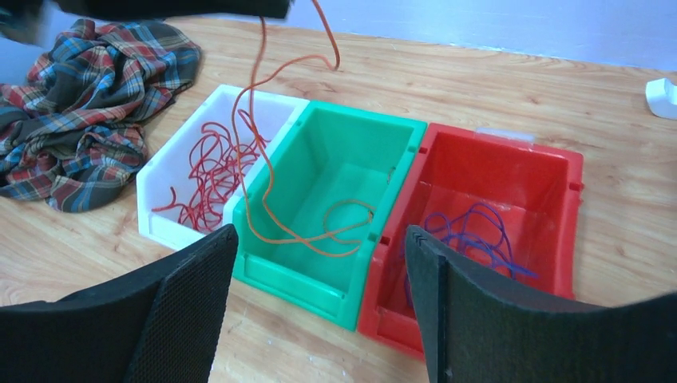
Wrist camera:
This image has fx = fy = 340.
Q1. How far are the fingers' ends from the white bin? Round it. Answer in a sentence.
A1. The gap between the jaw tips and the white bin is about 26 centimetres.

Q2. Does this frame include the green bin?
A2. Yes.

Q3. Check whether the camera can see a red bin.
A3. Yes.

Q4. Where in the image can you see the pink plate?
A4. I don't see a pink plate.

